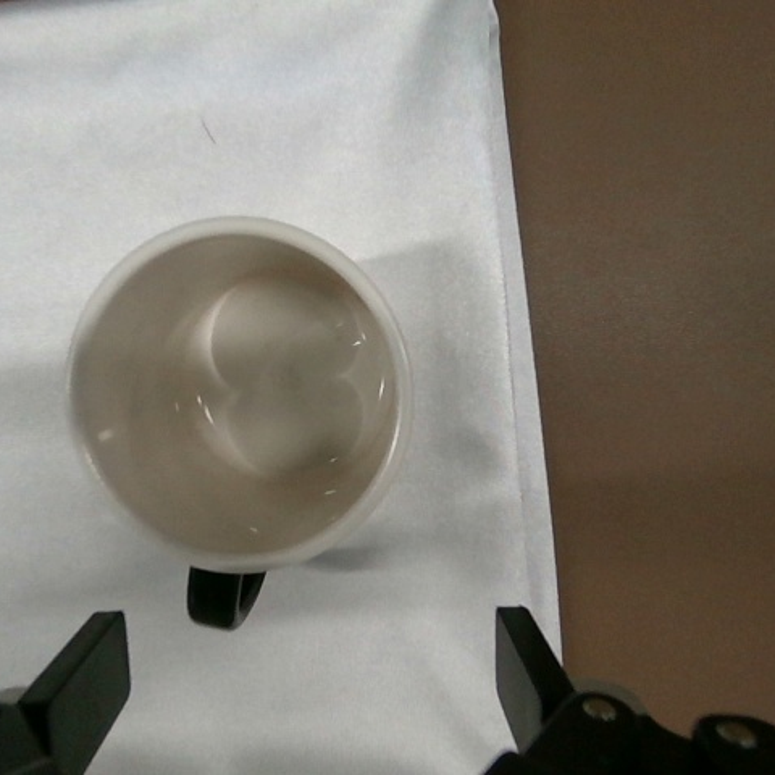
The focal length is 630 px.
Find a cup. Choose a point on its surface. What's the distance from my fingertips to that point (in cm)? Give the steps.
Where the fingertips would meet: at (313, 617), depth ≈ 16.4 cm
Cup: at (241, 378), depth ≈ 25.1 cm
Ahead = object depth - fingertip depth = 25.1 - 16.4 = 8.7 cm
Right of the fingertips ≈ -3.4 cm
Down from the fingertips ≈ -6.4 cm
Distance = sqrt(ahead^2 + right^2 + down^2) = sqrt(8.7^2 + (-3.4)^2 + (-6.4)^2) = 11.3 cm
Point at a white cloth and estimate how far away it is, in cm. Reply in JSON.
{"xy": [18, 141], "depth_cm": 25.2}
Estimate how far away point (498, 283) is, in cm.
23.7
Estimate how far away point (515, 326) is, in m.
0.244
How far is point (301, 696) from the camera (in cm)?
25.2
